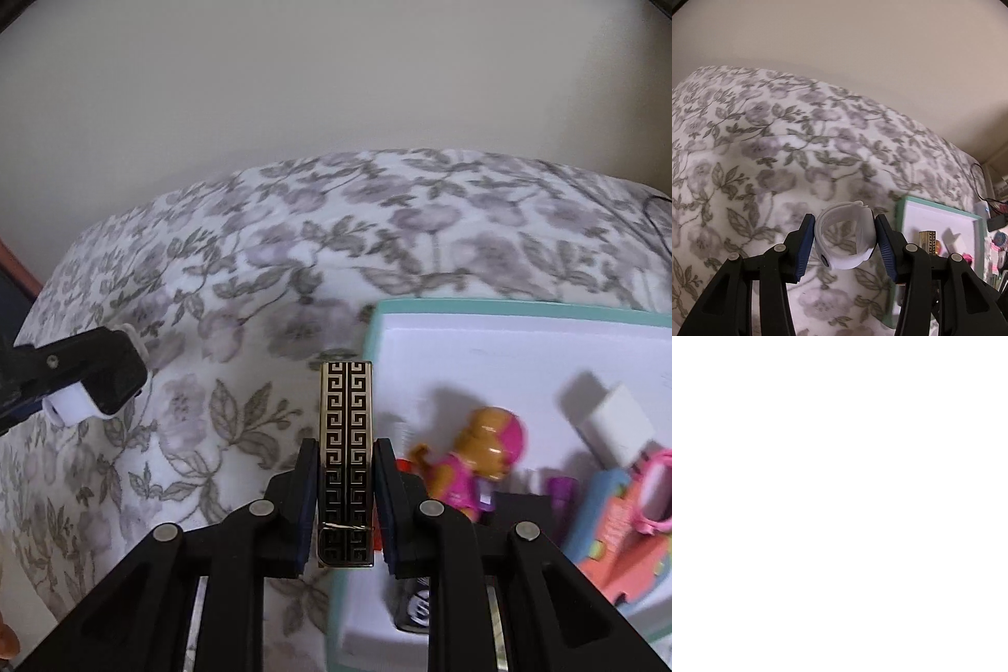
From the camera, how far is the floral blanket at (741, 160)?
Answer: 23.7 cm
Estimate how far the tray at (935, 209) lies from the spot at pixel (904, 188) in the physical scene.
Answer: 8.3 cm
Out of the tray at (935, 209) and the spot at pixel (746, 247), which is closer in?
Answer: the spot at pixel (746, 247)
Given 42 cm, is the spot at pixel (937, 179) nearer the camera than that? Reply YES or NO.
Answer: YES
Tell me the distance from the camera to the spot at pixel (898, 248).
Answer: 7.4 cm
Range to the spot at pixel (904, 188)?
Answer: 28.7 cm
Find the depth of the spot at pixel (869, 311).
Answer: 16.4 cm
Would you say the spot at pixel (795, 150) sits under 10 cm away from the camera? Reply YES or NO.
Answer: NO
